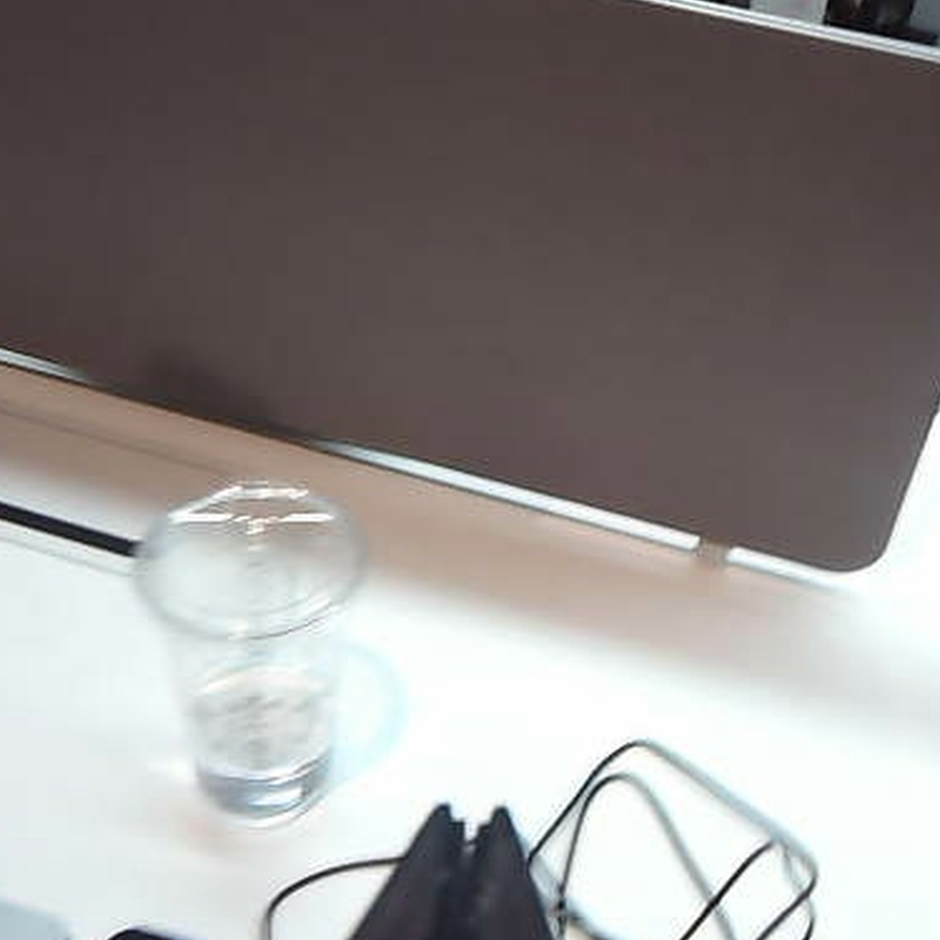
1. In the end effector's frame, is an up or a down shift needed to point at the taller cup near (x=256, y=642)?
Shift down.
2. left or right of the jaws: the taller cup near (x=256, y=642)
It's left for the taller cup near (x=256, y=642).
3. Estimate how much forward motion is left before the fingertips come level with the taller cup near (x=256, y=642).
About 10.9 in along the axis.
